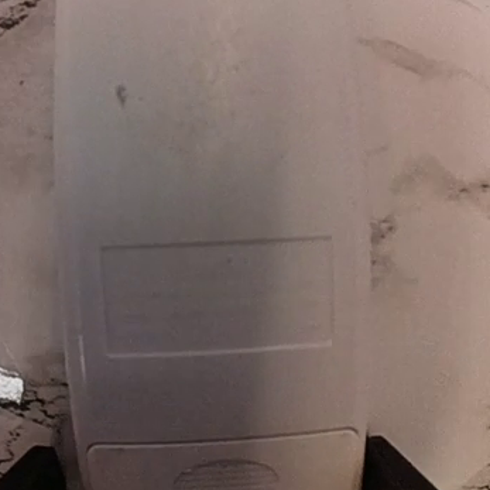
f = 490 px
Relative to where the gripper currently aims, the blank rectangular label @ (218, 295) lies 0cm to the right and 4cm up.
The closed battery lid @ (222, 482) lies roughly 2cm from the fingertips.
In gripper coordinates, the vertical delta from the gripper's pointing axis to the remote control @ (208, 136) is 6cm up.
